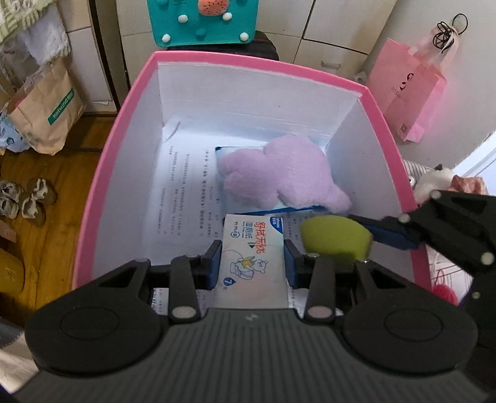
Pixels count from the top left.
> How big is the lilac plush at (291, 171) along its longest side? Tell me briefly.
I'd put the lilac plush at (291, 171) at 10.3 centimeters.
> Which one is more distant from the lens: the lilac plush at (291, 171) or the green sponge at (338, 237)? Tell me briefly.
I think the lilac plush.
